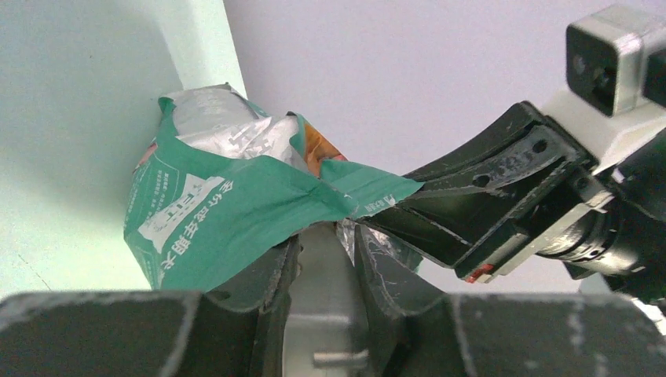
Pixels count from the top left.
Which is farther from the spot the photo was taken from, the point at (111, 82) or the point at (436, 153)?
I'd go with the point at (436, 153).
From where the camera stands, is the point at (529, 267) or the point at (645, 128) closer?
The nearer one is the point at (645, 128).
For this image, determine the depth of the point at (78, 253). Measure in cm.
Its depth is about 27 centimeters.
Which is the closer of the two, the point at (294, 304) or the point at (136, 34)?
The point at (294, 304) sits closer.
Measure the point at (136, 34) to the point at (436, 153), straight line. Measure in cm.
Looks like 55 centimeters.
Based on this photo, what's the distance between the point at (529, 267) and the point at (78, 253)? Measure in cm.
Close to 76 centimeters.
